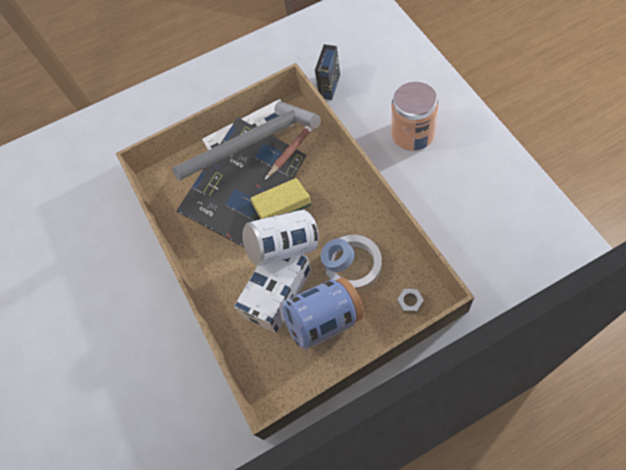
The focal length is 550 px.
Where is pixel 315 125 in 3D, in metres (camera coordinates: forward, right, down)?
(1.039, 0.005, -0.205)

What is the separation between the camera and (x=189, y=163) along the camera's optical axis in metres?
0.951

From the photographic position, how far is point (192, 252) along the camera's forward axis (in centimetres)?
104.8

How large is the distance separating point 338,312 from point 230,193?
33.2 cm

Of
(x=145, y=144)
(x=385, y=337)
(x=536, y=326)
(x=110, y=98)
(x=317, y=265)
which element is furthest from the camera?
(x=110, y=98)

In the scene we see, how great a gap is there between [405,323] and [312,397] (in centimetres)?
21.1

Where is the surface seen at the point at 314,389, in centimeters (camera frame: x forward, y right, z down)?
(90.7, 0.3, 25.3)

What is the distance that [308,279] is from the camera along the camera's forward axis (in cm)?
99.4

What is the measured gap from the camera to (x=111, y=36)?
2.541m

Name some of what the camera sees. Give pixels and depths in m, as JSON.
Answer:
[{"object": "can", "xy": [280, 237], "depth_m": 0.893}, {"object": "hammer", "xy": [247, 138], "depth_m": 1.005}, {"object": "box", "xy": [328, 71], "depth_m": 1.095}]

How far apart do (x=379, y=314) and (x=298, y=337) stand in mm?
154

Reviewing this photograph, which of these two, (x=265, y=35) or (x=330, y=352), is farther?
(x=265, y=35)

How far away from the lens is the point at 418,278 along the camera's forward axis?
968mm

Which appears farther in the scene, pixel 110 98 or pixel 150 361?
pixel 110 98

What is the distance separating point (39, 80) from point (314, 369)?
215.1cm

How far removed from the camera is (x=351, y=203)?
41.41 inches

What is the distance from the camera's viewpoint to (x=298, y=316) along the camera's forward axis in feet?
2.805

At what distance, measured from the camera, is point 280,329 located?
959 millimetres
